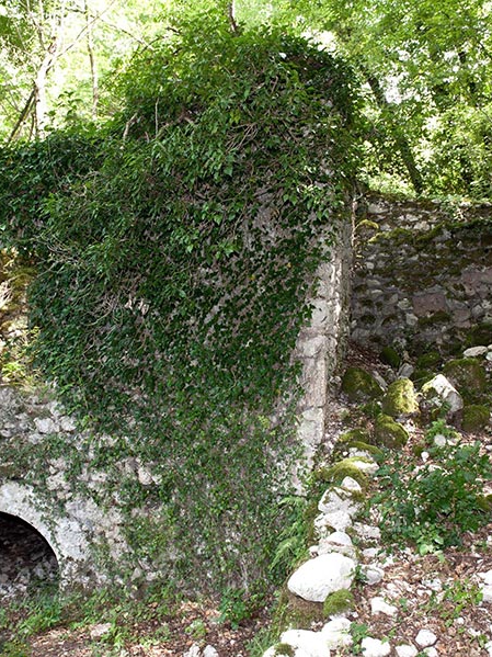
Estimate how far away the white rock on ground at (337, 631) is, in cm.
308.8
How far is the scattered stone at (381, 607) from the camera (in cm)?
321.7
